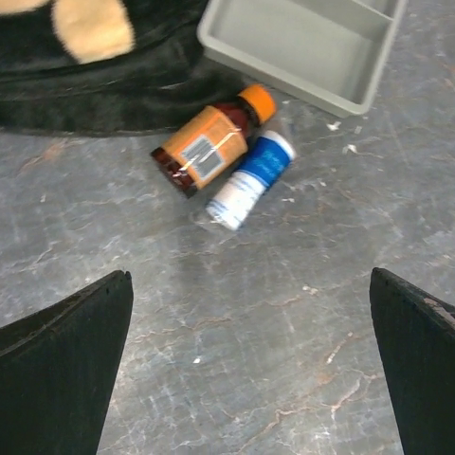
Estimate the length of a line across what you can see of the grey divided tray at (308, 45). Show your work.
Real size ≈ 14.1 cm
Edges: (210, 58), (386, 58)
Size in the image = 386 − 210 = 176 px
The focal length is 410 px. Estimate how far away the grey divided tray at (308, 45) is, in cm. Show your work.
Depth = focal length × real size / size in the image = 410 × 14.1 / 176 = 32.8 cm
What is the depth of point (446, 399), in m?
0.090
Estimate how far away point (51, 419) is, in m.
0.089
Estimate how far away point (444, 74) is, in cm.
37.8
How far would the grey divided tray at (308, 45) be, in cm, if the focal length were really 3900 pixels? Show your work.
Depth = focal length × real size / size in the image = 3900 × 14.1 / 176 = 312.4 cm
